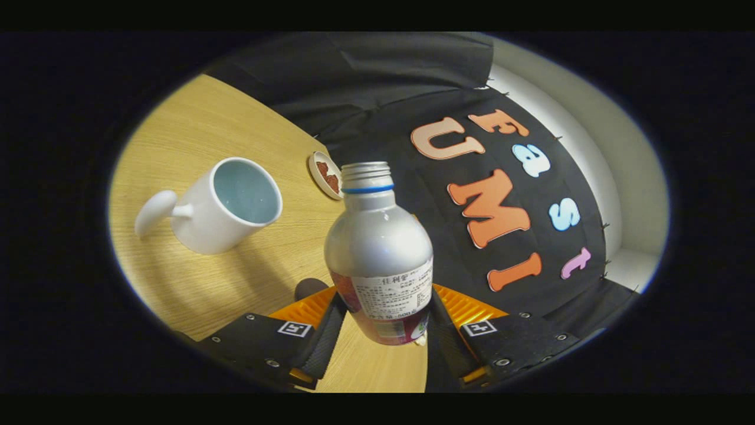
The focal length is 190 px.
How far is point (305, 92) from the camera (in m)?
0.553
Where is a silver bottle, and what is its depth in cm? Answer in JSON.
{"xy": [378, 248], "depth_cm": 9.2}
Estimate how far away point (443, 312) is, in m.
0.099
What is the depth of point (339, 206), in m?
0.608
